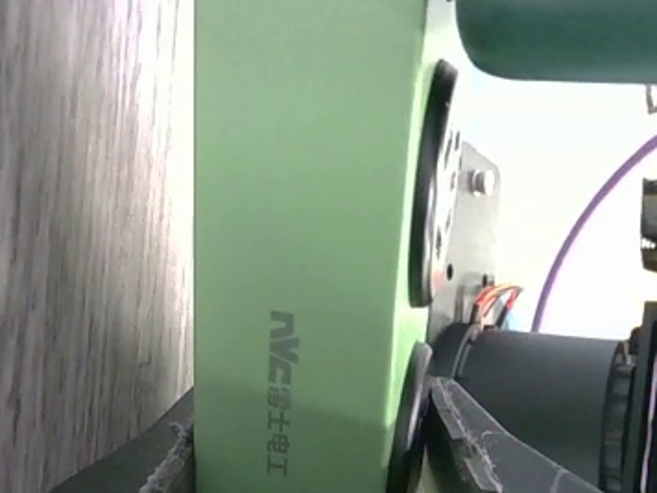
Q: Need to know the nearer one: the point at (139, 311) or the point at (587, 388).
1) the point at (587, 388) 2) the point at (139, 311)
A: 2
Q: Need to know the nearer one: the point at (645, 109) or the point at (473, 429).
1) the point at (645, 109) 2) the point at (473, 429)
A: 2
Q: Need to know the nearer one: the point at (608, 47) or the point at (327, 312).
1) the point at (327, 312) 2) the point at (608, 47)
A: 2
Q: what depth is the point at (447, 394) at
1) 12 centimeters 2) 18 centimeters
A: 1
